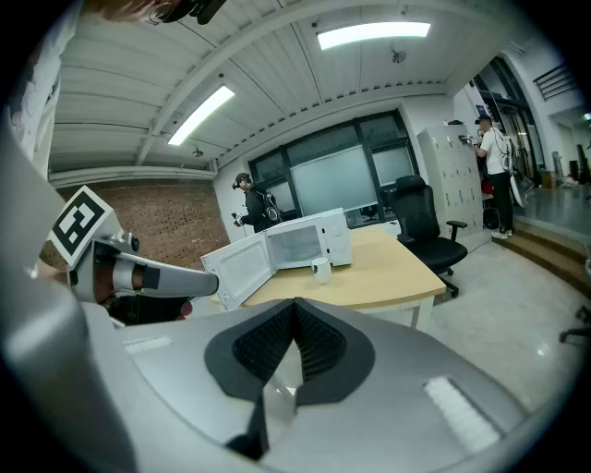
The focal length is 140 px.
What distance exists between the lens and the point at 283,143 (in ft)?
9.374

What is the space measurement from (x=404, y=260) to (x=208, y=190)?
4.157m

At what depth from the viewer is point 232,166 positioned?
3.162m

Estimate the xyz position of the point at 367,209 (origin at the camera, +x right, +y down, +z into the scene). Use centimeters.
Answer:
(144.5, -52.4, 266.9)

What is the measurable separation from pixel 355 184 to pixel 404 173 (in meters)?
1.031

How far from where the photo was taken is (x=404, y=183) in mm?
1176

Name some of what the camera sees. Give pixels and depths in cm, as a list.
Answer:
- cup [320, 269]: 53.8 cm

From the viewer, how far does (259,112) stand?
196.4cm

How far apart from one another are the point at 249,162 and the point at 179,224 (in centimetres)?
228.0

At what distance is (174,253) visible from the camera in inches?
92.41

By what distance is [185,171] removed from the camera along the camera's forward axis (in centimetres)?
237.4

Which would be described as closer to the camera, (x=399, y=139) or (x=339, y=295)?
(x=339, y=295)

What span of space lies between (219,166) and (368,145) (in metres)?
3.579

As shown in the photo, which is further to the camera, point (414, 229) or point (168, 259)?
point (168, 259)

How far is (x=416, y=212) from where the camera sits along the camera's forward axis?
1.146 meters

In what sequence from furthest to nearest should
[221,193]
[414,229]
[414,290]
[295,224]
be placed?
[221,193] → [414,229] → [295,224] → [414,290]

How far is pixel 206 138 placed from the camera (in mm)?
2118

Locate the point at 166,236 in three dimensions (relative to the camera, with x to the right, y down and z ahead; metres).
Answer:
(-2.619, 0.044, 2.224)
